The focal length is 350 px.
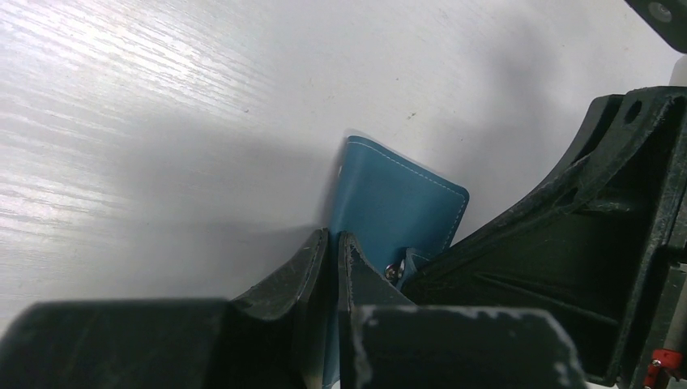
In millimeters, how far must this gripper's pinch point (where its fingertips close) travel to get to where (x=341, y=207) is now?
16

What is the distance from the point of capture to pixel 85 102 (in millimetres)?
111

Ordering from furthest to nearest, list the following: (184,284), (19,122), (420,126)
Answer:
(420,126), (184,284), (19,122)

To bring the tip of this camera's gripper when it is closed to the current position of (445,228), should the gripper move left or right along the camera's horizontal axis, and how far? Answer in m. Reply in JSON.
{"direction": "right", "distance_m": 0.057}

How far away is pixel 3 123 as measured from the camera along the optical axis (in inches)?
4.06

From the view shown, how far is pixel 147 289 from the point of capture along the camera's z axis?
0.13 m

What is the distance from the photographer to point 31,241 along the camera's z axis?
112 mm

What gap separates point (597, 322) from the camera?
0.12 metres

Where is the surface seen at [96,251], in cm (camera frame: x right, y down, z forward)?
(-8.8, 1.8, 12.1)

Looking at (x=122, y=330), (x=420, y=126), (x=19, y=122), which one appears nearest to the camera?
(x=122, y=330)

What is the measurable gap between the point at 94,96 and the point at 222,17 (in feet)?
0.16

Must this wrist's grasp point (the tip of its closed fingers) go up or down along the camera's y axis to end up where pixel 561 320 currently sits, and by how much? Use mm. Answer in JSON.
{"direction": "down", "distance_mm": 30}

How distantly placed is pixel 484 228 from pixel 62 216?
0.16 m

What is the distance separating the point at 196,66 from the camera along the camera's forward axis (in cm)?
12.4

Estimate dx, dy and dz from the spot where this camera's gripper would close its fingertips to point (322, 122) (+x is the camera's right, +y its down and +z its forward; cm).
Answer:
(-0.7, -4.9, 0.1)

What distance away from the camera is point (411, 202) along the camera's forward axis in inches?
6.94

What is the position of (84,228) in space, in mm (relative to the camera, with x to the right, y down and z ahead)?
(-89, 10, 118)

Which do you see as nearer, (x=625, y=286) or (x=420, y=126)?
(x=625, y=286)

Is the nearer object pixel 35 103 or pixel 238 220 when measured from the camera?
pixel 35 103

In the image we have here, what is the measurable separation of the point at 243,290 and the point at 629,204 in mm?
146

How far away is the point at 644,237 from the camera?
0.11 metres

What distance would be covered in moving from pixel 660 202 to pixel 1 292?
0.21 metres

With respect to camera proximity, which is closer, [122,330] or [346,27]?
[122,330]

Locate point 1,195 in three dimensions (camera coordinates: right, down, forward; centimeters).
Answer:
(-10.6, -0.1, 10.6)

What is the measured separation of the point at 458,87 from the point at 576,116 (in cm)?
11.1

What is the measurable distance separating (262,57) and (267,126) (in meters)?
0.03

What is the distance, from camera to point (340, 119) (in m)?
0.15
